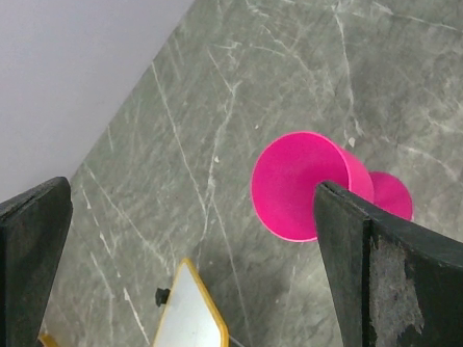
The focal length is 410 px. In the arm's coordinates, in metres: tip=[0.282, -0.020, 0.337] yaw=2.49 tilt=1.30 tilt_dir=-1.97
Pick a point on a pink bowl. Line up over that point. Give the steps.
Pink bowl: pixel (300, 160)
Where the gripper would land: (434, 242)
Error right in the image ~ -0.062 m
Error up in the image ~ 0.062 m
Image right, in the arm's axes = (cos(yaw), sin(yaw)) = (cos(2.49), sin(2.49)) = (-0.795, 0.606)
Image up, in the arm's axes = (-sin(yaw), cos(yaw)) = (-0.606, -0.795)
Move = error right * image right + error up * image up = -0.062 * (-0.795, 0.606) + 0.062 * (-0.606, -0.795) = (0.012, -0.087) m
Target = tip + move = (0.282, -0.020) + (0.012, -0.087) = (0.294, -0.107) m
Length of the move = sqrt(0.012**2 + (-0.087)**2) = 0.088 m
Lined up before moving (within 0.02 m)? 0.088 >= 0.02, so no
